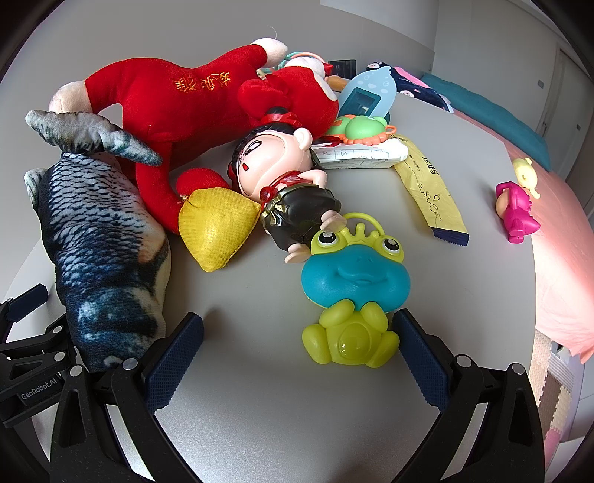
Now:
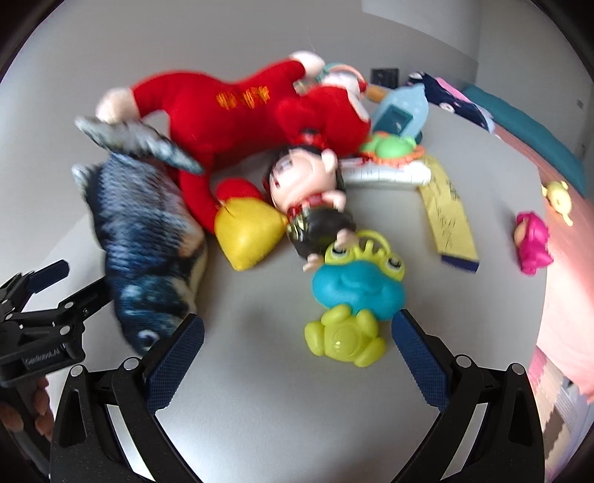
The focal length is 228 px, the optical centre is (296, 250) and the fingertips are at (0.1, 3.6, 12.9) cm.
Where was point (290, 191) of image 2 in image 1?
[262, 173]
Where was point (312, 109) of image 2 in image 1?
[279, 88]
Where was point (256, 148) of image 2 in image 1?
[218, 138]
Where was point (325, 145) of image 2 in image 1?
[296, 123]
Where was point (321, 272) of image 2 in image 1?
[311, 264]
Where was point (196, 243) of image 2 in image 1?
[158, 244]
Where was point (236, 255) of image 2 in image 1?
[205, 253]
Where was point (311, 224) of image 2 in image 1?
[290, 206]
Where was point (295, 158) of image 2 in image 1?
[264, 138]
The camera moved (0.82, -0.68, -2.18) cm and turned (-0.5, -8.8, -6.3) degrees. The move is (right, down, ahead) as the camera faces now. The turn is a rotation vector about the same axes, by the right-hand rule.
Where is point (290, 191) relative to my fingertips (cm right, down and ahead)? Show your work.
Match in image 1: (262, 173)
Lens distortion: too large to triangulate
Depth ≈ 13.7 cm
Right of the camera = (x − centre x) × depth / focal length = (290 − 296) × 13.7 / 228 = -0.4 cm
Down from the camera = (y − centre y) × depth / focal length = (191 − 250) × 13.7 / 228 = -3.5 cm
From the fingertips = (right, down, depth) − fingertips = (-0.4, -3.5, 13.7) − (0.1, 3.6, 12.9) = (-0.5, -7.1, 0.8) cm
Is that point where the fingertips would close? no
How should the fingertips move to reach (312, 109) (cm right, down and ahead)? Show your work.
Match in image 1: (279, 88)
Lens distortion: too large to triangulate
Depth ≈ 15.6 cm
Right of the camera ≈ 1.3 cm
Down from the camera ≈ -11.2 cm
From the fingertips = (right, down, depth) − fingertips = (1.3, -11.2, 15.6) − (0.1, 3.6, 12.9) = (1.2, -14.8, 2.7) cm
Is that point where the fingertips would close? no
